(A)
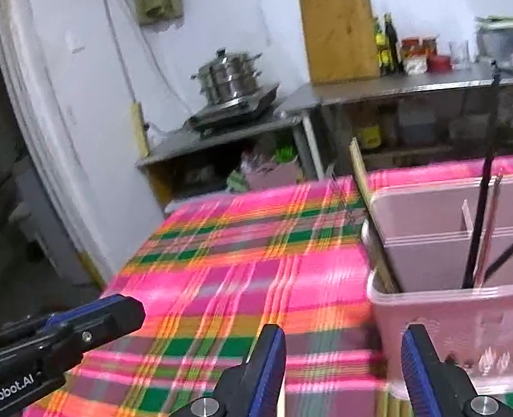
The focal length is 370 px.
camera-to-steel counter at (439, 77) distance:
1.19 meters
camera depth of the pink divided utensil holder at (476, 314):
0.20 meters
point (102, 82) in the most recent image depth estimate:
1.39 meters
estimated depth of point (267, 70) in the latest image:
1.72 meters
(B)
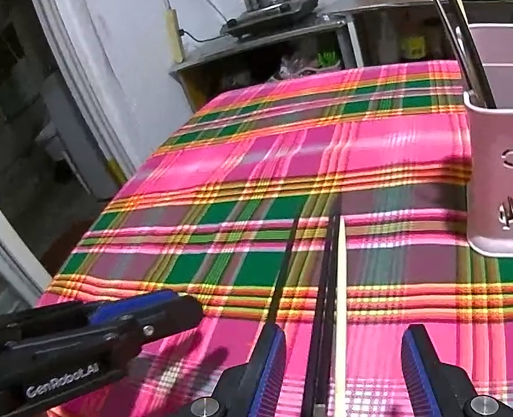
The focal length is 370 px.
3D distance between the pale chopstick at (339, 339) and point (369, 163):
0.20 meters
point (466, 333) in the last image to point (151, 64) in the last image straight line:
1.47 meters
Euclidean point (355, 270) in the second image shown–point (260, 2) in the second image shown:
1.37 meters
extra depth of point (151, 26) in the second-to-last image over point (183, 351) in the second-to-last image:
1.32 meters
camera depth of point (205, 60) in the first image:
1.78 meters
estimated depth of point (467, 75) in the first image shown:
1.14 meters
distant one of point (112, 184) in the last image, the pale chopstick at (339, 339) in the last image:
point (112, 184) in the last image
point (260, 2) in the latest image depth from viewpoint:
1.32 meters
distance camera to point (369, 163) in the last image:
0.36 meters
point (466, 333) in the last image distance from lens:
0.19 meters
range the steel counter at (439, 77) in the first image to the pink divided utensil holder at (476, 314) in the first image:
1.25 meters
